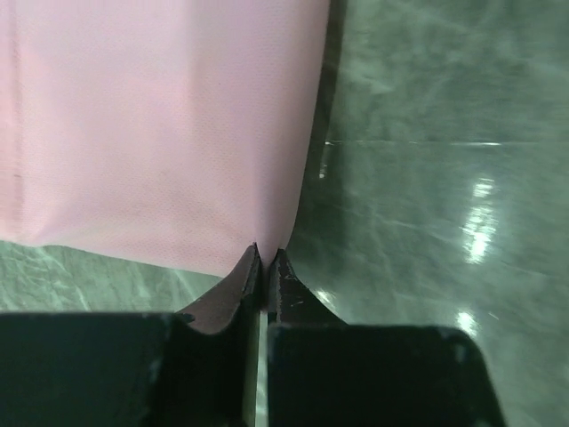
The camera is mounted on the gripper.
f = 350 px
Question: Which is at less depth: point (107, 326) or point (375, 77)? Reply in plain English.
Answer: point (107, 326)

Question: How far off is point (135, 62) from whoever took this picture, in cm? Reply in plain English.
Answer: The depth is 16.1 cm.

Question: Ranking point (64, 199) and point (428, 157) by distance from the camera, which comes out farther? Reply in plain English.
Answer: Probably point (64, 199).

